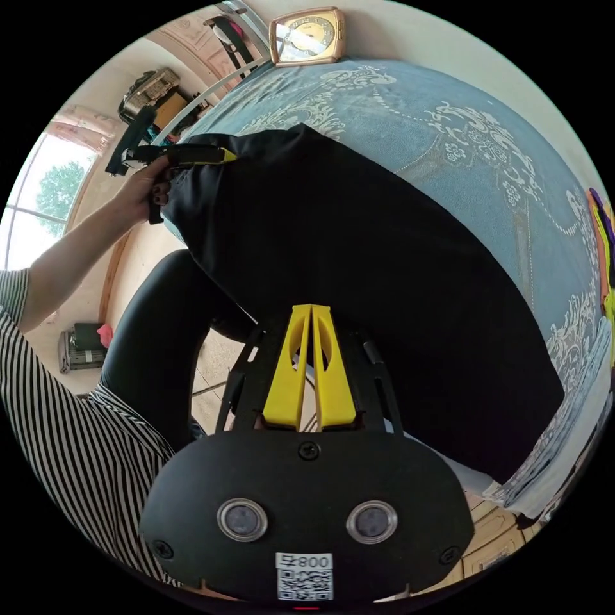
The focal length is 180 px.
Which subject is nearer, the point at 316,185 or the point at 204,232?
the point at 316,185

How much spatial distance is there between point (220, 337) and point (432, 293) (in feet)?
3.942

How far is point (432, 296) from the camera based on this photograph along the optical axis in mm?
189

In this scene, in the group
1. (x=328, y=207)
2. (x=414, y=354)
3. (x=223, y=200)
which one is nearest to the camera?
(x=414, y=354)

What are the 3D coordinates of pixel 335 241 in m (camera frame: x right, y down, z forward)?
(0.034, -0.095, 0.229)

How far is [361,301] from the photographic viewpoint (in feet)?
0.702

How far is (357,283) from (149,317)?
37.4cm

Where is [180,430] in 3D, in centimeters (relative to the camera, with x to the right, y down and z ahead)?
(-29.3, 26.7, 28.9)

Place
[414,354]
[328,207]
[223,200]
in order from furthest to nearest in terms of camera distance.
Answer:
[223,200], [328,207], [414,354]

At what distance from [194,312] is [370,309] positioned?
1.151 feet

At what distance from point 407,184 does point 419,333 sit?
22.0 centimetres

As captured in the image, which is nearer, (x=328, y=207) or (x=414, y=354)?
(x=414, y=354)

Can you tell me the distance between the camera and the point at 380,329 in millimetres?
206

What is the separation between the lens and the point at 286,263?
0.815 feet

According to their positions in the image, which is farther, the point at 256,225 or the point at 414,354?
the point at 256,225

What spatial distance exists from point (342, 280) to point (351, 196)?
0.424 ft

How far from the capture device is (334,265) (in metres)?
0.227

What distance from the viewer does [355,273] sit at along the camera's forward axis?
0.718 ft

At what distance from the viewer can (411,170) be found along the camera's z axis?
0.210 meters

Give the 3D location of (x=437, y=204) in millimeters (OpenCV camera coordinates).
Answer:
(186, -157, 194)

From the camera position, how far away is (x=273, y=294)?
0.253 metres

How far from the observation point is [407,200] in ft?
0.673

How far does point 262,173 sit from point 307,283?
0.773 feet
